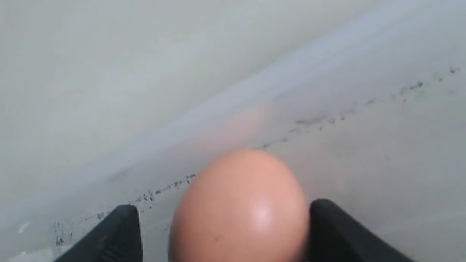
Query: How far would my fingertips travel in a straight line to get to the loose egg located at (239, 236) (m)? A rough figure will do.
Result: 0.02 m
